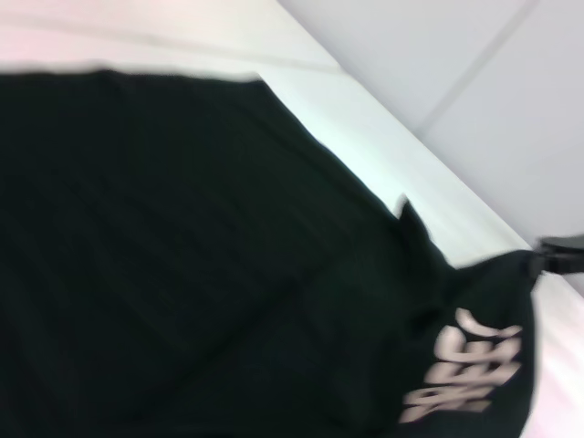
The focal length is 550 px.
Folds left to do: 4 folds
From the camera, how far is the point at x=182, y=188? A rough figure will do.
Answer: approximately 419 millimetres
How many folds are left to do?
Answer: There are 4 folds left to do.
hey which is further back, the point at x=34, y=330 or the point at x=125, y=233
Answer: the point at x=125, y=233
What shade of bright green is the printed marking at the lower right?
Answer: The printed marking is not green; it is a pale pinkish colour.
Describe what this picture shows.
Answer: A blurry close-up shows black fabric with a pale pinkish print lying on a whitish surface, with a dark gripper tip at its right edge.
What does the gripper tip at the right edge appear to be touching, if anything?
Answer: The edge of the black fabric
